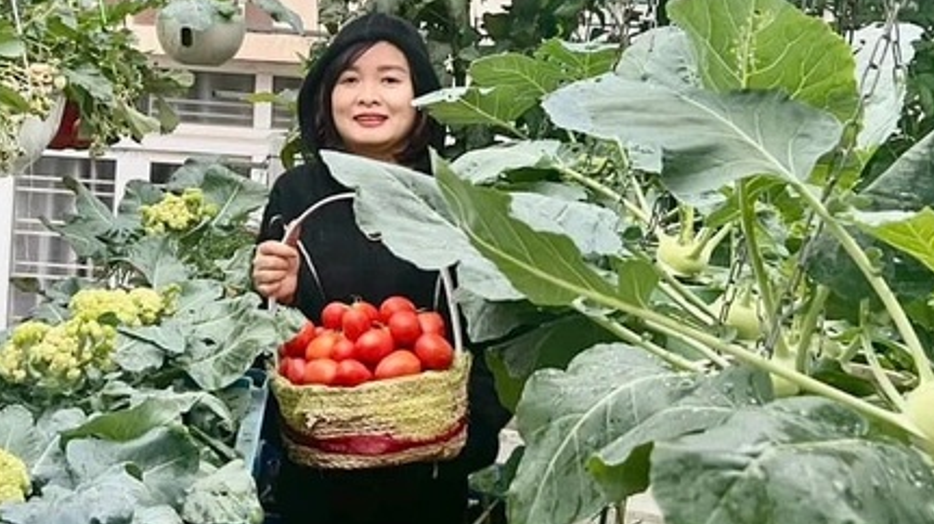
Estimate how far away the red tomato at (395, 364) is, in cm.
216.2
